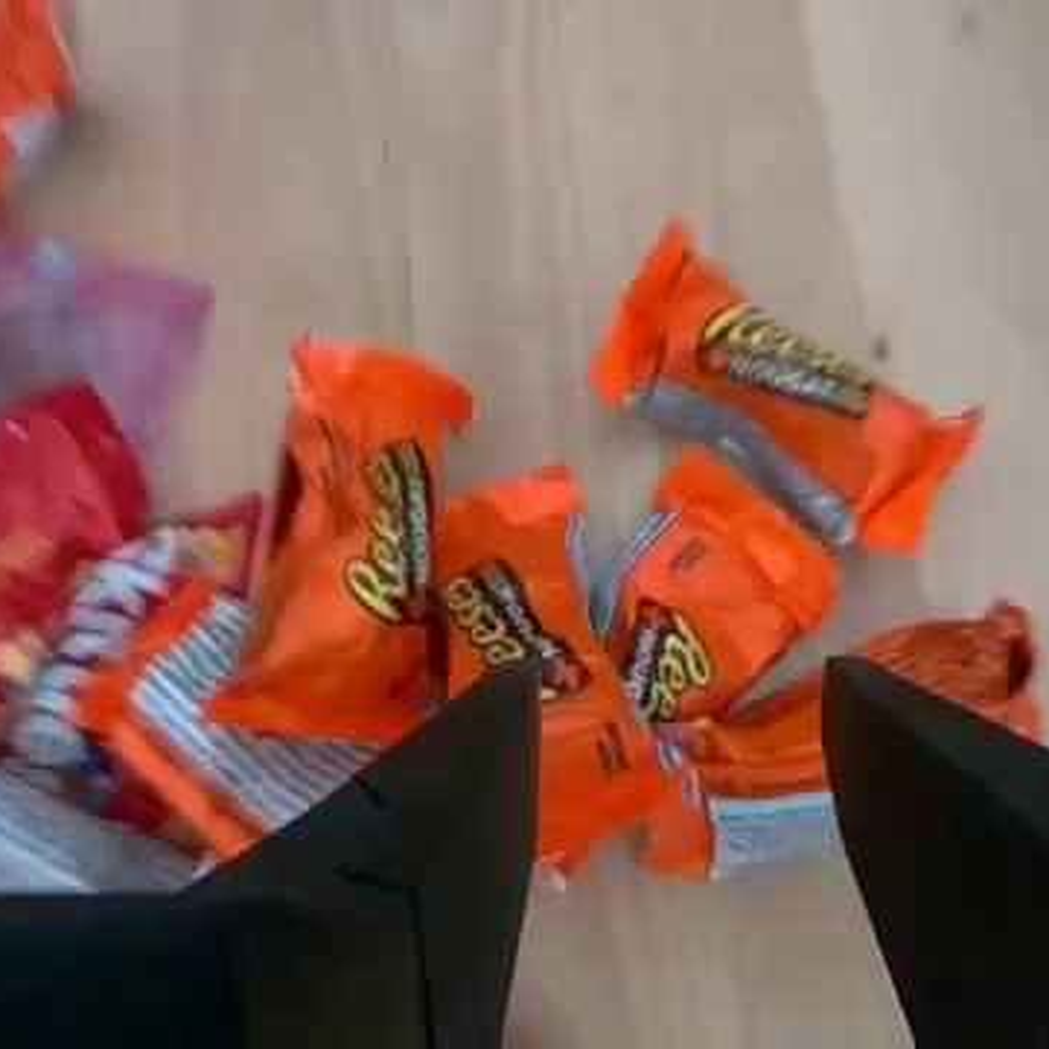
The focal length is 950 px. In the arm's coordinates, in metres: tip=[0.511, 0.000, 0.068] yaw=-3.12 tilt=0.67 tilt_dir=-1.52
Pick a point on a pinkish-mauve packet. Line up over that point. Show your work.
Pinkish-mauve packet: pixel (21, 316)
Spot straight below the gripper: (666, 728)
Offset right in the image ≈ -0.130 m
Offset up in the image ≈ 0.085 m
Image right, in the arm's axes = (cos(yaw), sin(yaw)) = (cos(-3.12), sin(-3.12)) = (-1.000, -0.022)
Image up, in the arm's axes = (-sin(yaw), cos(yaw)) = (0.022, -1.000)
Move = offset right × image right + offset up × image up = -0.130 × (-1.000, -0.022) + 0.085 × (0.022, -1.000) = (0.132, -0.082) m
Goal = tip + move = (0.511, 0.000) + (0.132, -0.082) = (0.643, -0.082) m
Length of the move = √(0.132² + (-0.082)²) = 0.155 m
Lined up to begin with (within 0.02 m)? 0.155 ≥ 0.02, so no
